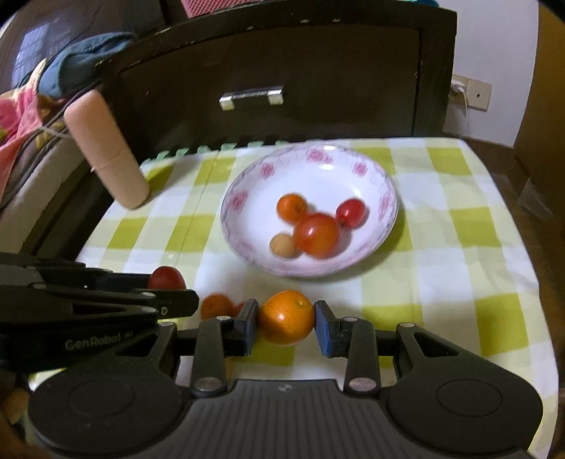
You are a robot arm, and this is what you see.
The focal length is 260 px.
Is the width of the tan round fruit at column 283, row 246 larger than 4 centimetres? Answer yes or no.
no
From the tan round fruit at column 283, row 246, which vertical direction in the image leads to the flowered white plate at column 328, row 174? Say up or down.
up
